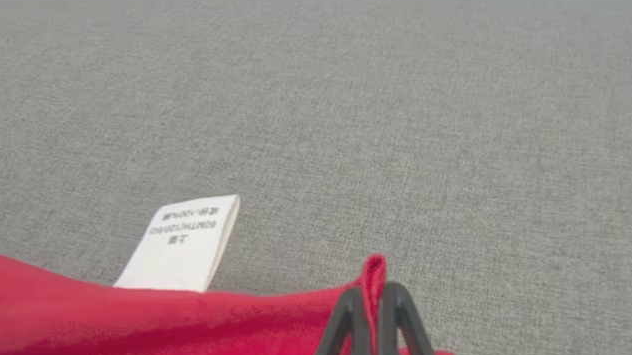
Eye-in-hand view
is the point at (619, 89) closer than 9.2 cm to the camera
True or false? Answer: False.
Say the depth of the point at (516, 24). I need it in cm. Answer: The point at (516, 24) sits about 30 cm away.
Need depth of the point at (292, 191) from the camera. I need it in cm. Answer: Roughly 21 cm.
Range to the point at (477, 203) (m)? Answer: 0.19 m, roughly.
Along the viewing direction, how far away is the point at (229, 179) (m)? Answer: The camera is 0.22 m from the point at (229, 179).
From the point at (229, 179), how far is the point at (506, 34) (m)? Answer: Approximately 0.18 m.
